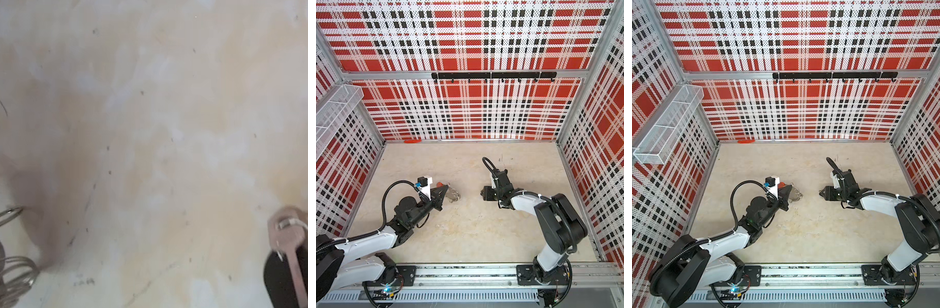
From the look of it, point (265, 20) is 15.3 cm from the camera.
Of point (196, 133) and point (156, 58), the one in front from the camera's view is point (196, 133).
Of the two, point (98, 49) and point (205, 263), the farther is point (98, 49).
Along the camera's viewing axis, point (85, 170) is 22.3 cm out.
The camera is separated from point (60, 149) by 24.2 cm.
Straight-line distance, point (265, 20) to point (196, 133): 5.9 cm.
